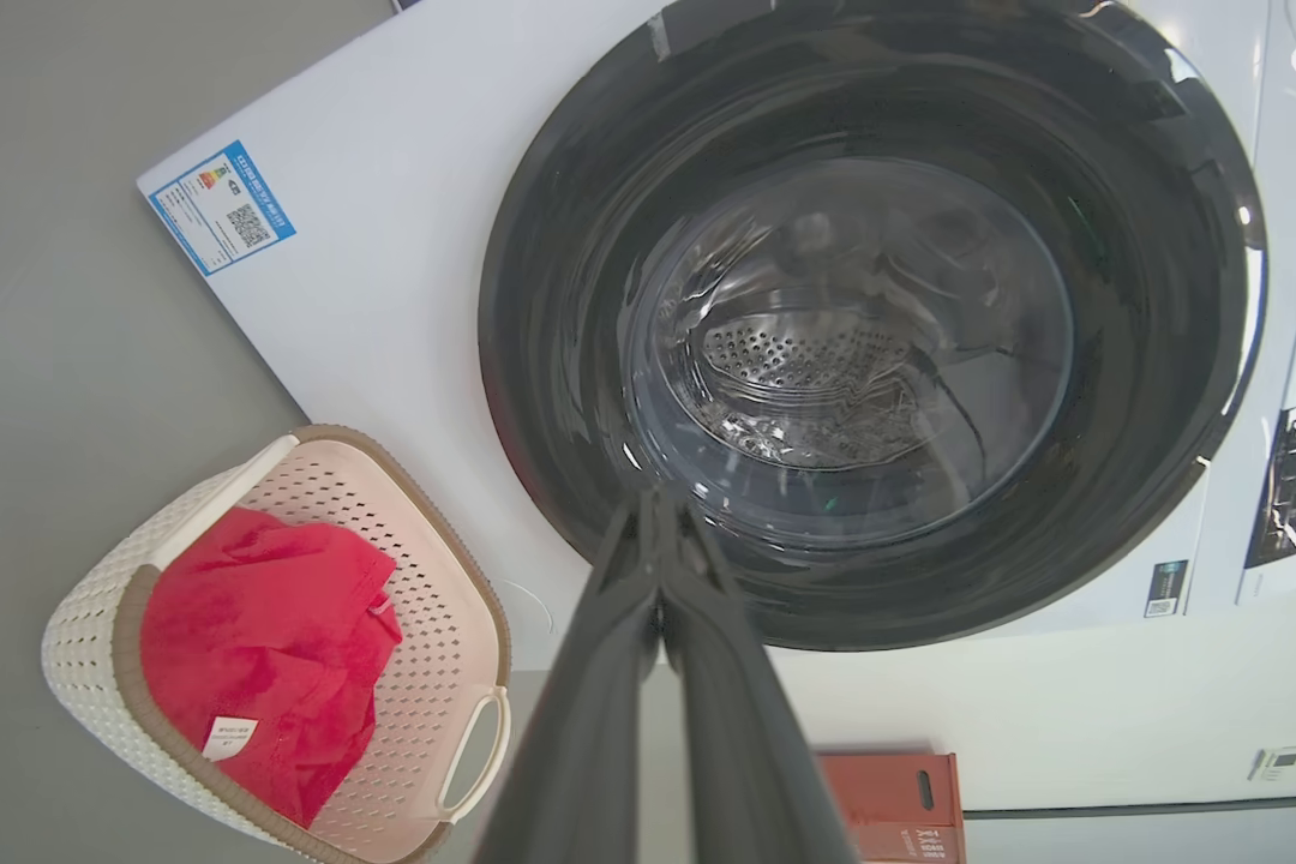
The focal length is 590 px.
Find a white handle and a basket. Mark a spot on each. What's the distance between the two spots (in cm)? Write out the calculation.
White handle: at (249, 475), depth: about 34.3 cm
Basket: at (323, 478), depth: about 46.9 cm
Gap across the image: about 2.9 cm
Depth gap = 46.9 - 34.3 = 12.6 cm
Distance = sqrt(gap across the image^2 + depth gap^2) = sqrt(2.9^2 + 12.6^2) = 12.9 cm
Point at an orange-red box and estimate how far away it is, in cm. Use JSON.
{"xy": [893, 787], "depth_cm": 153.2}
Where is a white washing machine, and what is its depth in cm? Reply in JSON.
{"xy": [483, 226], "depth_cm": 39.2}
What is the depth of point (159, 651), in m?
0.352
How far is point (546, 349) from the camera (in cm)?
43.9
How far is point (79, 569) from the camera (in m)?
0.358
